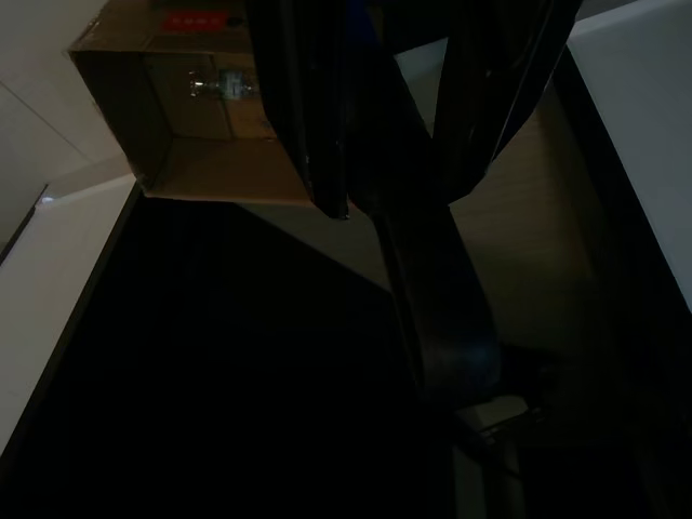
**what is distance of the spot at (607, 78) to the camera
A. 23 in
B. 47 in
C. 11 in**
A. 23 in

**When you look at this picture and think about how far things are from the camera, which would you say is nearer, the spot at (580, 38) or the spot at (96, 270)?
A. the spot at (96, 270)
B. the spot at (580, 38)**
B. the spot at (580, 38)

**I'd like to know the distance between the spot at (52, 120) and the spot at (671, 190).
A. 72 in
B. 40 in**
B. 40 in

